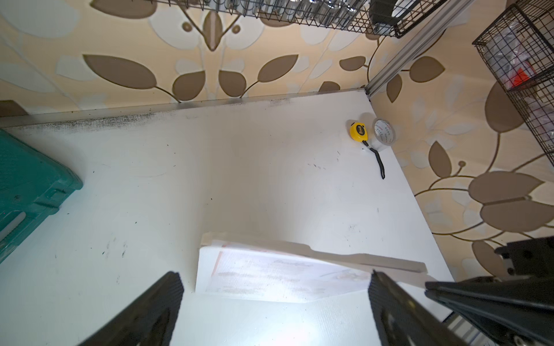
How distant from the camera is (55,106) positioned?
0.39m

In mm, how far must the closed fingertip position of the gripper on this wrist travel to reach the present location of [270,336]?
394

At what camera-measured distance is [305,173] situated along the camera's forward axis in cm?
53.5

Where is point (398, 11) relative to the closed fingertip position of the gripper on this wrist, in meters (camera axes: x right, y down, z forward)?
(0.160, -0.248, 0.158)

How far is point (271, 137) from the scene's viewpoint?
535mm

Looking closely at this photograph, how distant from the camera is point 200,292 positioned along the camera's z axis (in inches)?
14.51

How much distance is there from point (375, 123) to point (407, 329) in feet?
2.13

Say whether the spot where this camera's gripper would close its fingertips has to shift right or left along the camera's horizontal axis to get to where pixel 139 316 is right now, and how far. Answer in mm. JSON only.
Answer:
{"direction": "left", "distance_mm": 48}

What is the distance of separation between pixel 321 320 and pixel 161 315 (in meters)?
0.46

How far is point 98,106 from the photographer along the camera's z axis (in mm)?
423

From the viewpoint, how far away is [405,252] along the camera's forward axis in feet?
1.83

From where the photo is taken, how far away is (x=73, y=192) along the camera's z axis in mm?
359

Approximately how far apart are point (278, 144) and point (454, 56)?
54.2 centimetres

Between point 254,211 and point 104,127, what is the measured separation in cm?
36.4

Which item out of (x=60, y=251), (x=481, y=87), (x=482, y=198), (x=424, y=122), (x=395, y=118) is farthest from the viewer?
(x=395, y=118)

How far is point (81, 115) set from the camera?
41.5cm

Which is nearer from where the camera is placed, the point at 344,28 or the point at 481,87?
the point at 344,28

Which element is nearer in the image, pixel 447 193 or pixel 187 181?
pixel 187 181

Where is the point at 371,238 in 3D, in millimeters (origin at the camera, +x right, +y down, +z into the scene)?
(264, 172, 536)

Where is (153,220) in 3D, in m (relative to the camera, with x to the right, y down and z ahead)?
(-0.247, 0.091, 0.388)

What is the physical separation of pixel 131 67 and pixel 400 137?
0.81 metres

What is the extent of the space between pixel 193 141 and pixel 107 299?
12.53 inches

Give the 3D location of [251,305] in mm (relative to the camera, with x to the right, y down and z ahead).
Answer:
(-51, 256, 396)

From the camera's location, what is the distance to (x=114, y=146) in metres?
0.41

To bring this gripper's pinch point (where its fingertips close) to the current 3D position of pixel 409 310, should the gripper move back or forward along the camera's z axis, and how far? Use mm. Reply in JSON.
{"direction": "back", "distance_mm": 27}

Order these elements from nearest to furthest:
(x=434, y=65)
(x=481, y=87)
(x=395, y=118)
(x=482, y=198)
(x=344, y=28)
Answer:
(x=344, y=28)
(x=481, y=87)
(x=482, y=198)
(x=434, y=65)
(x=395, y=118)

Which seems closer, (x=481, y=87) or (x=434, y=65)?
(x=481, y=87)
